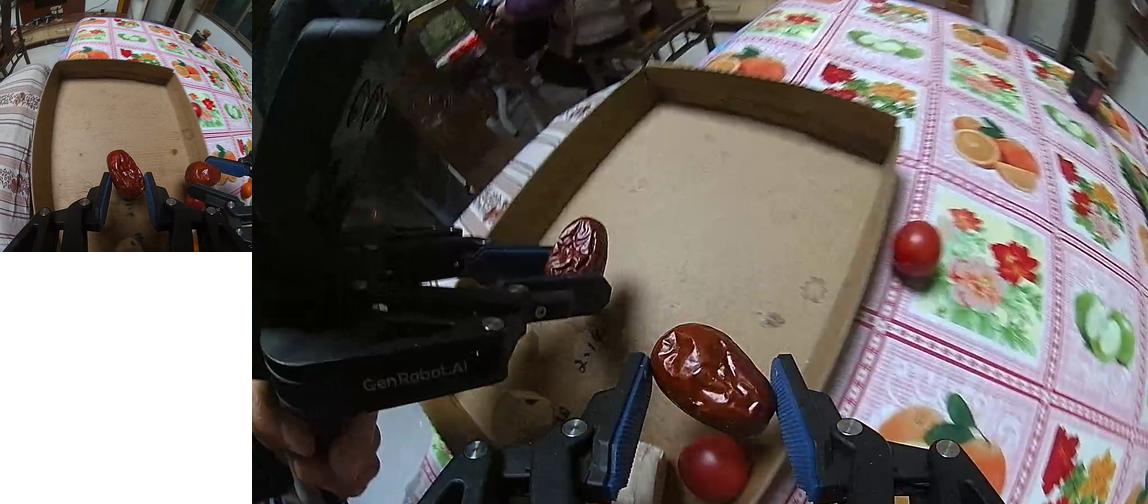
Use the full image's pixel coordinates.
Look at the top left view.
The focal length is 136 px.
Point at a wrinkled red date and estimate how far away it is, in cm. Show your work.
Location: (126, 174)
Endpoints: (113, 150), (137, 197)
Size in pixels = sqrt((137 - 113)^2 + (197 - 150)^2) = 53 px
Real size ≈ 4.6 cm
Distance = focal length * real size / size in pixels = 136 * 4.6 / 53 = 11.8 cm
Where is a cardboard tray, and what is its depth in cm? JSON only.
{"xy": [44, 120], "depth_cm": 13.7}
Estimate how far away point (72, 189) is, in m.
0.14
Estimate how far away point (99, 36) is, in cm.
27.3
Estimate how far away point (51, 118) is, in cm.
15.7
